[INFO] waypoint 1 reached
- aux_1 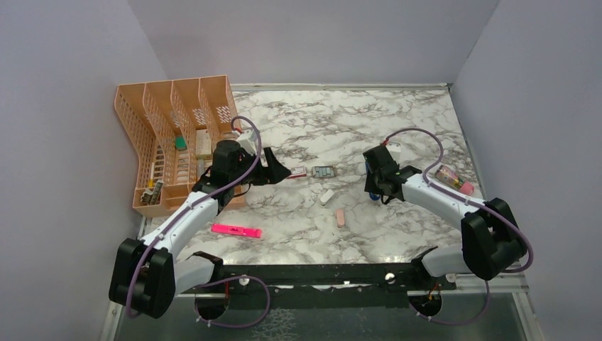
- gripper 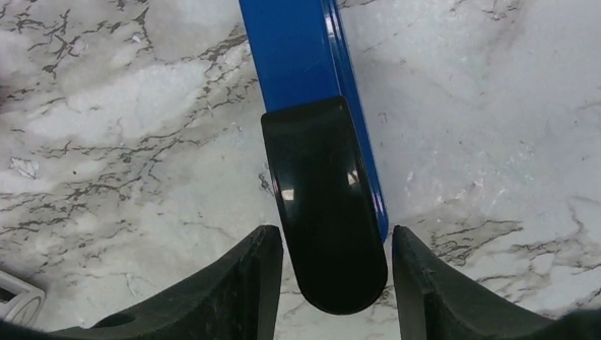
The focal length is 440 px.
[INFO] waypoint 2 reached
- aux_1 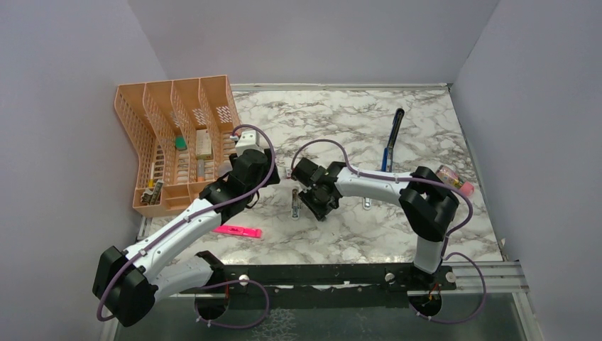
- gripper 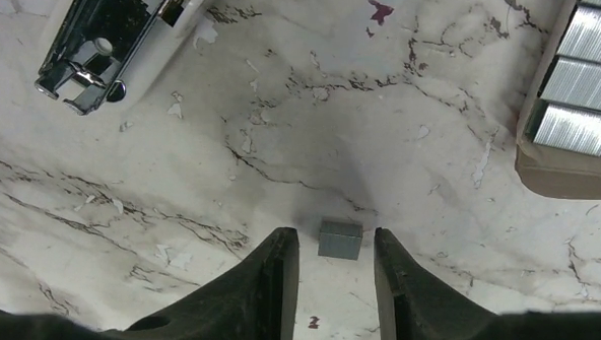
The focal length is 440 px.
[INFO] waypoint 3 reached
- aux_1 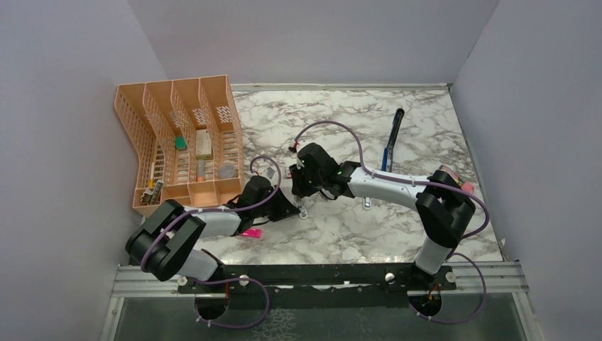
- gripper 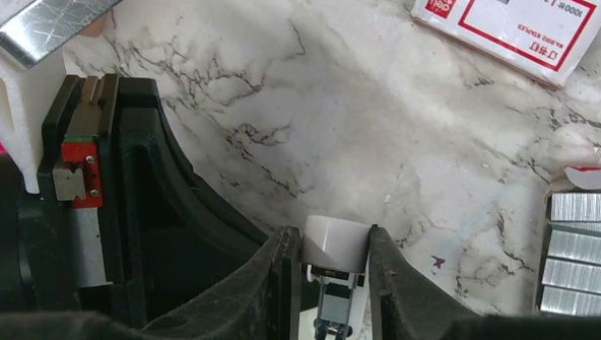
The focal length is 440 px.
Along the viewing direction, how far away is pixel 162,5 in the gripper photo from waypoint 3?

Approximately 0.234 metres.

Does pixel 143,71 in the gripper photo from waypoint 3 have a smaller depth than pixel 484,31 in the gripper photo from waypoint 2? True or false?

False.

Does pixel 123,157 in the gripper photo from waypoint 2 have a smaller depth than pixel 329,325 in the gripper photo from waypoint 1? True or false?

True.

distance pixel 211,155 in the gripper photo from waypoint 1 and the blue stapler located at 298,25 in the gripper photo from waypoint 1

Approximately 0.076 metres.

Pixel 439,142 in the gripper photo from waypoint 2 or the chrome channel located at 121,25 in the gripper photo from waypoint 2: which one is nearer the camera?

The chrome channel located at 121,25 in the gripper photo from waypoint 2.

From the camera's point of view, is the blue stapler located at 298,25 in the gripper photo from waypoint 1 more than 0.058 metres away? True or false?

True.

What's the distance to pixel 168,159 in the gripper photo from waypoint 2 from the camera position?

Approximately 0.150 metres.

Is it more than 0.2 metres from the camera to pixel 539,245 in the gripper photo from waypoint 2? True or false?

False.

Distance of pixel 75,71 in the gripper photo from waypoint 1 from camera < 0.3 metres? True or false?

True.

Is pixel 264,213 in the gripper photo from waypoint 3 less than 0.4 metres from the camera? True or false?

True.

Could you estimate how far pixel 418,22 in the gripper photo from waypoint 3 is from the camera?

Approximately 0.190 metres.

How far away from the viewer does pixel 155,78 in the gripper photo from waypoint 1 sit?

Approximately 0.181 metres.

